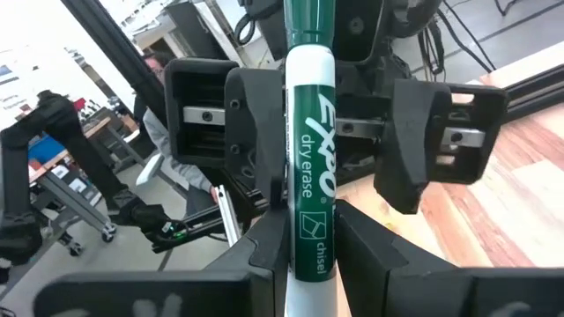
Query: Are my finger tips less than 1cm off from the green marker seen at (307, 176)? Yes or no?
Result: no
